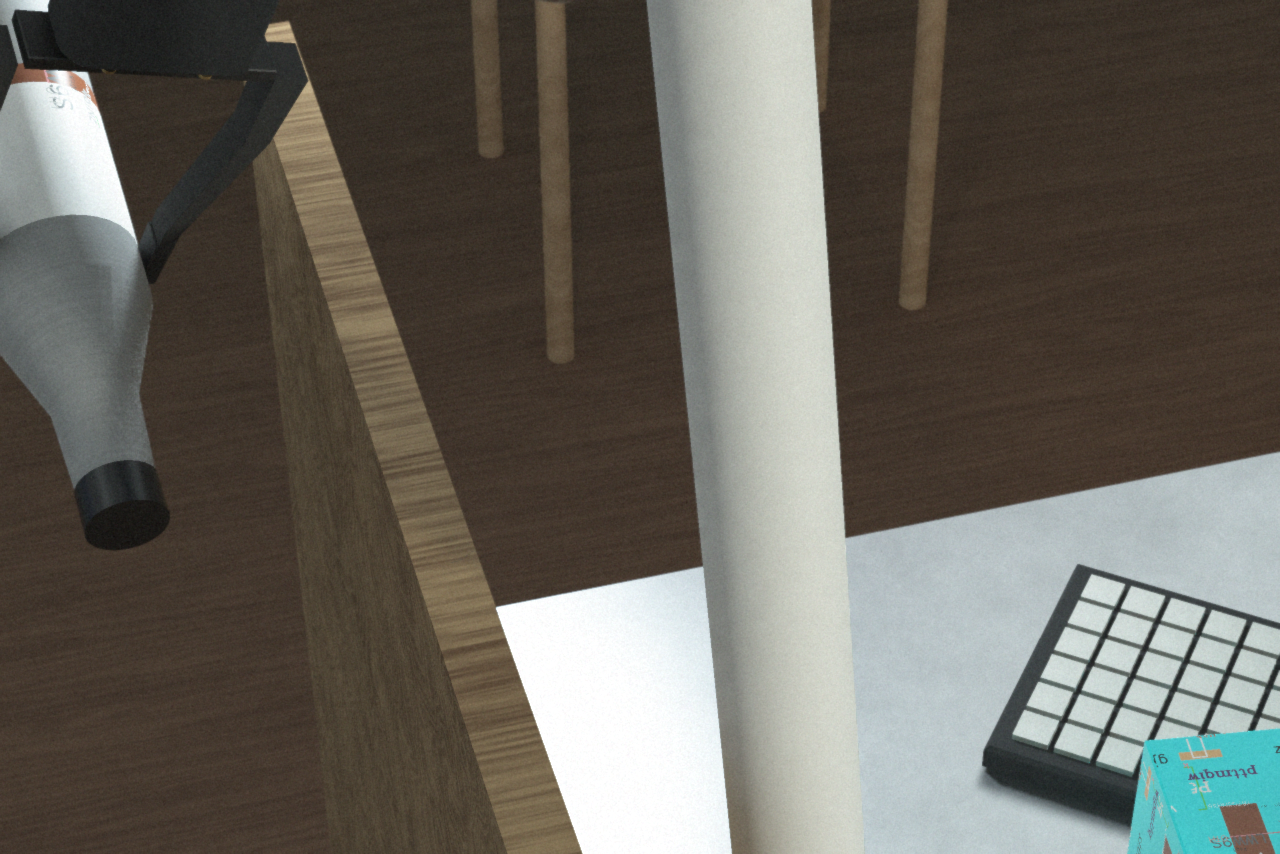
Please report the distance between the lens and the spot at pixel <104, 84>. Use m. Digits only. 3.36
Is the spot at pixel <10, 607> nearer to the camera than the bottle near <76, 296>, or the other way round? bottle near <76, 296>
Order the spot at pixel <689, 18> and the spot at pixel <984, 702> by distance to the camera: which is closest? spot at pixel <689, 18>
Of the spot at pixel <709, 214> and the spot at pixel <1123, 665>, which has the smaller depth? spot at pixel <709, 214>
